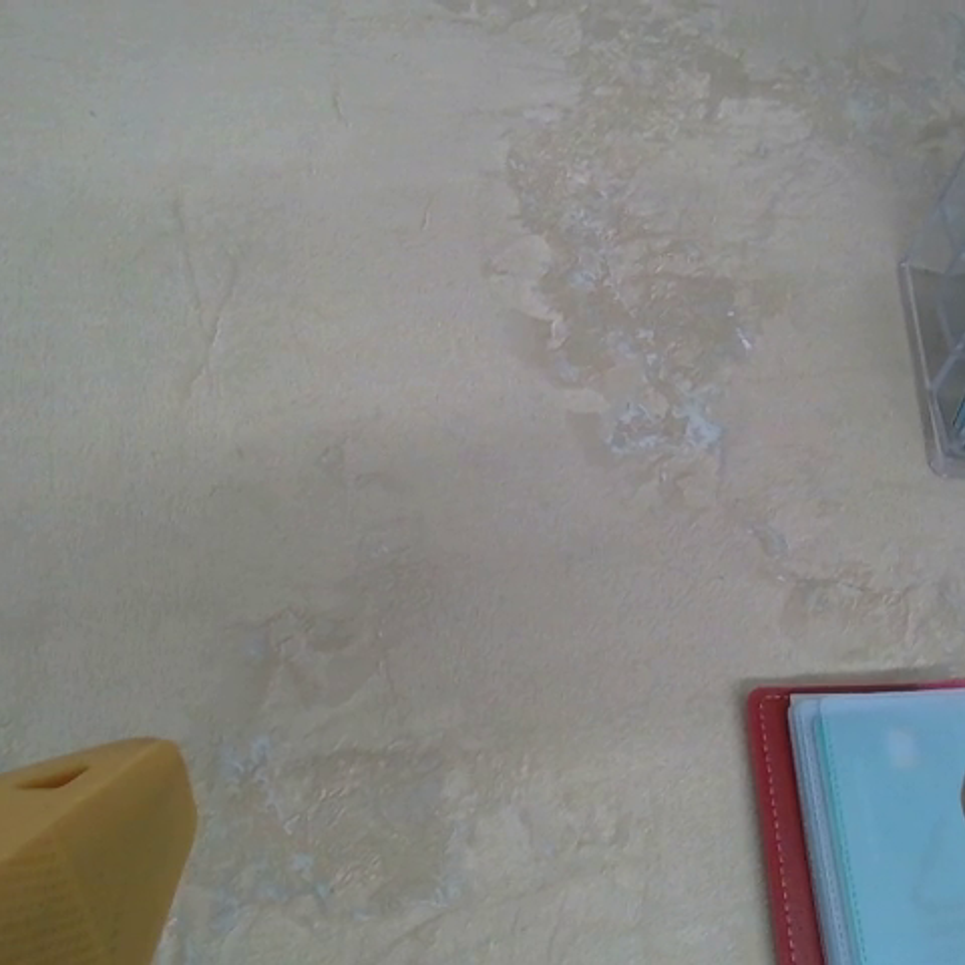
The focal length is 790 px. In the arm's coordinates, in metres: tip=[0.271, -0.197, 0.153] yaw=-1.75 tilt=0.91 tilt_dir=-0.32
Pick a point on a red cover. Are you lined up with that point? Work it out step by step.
Red cover: pixel (797, 929)
Where the gripper would land if lowered vertically: (478, 811)
Offset right in the picture ~ 0.087 m
Offset up in the picture ~ -0.029 m
Picture right, in the arm's axes = (cos(yaw), sin(yaw)) = (cos(-1.75), sin(-1.75)) = (-0.178, -0.984)
Picture up, in the arm's axes = (-sin(yaw), cos(yaw)) = (0.984, -0.178)
Move = offset right * picture right + offset up * picture up = 0.087 * (-0.178, -0.984) + (-0.029) * (0.984, -0.178) = (-0.044, -0.080) m
New position = tip + move = (0.271, -0.197) + (-0.044, -0.080) = (0.227, -0.277) m
Distance to move = sqrt((-0.044)**2 + (-0.080)**2) = 0.091 m
Lined up (within 0.02 m)? 0.091 >= 0.02, so no
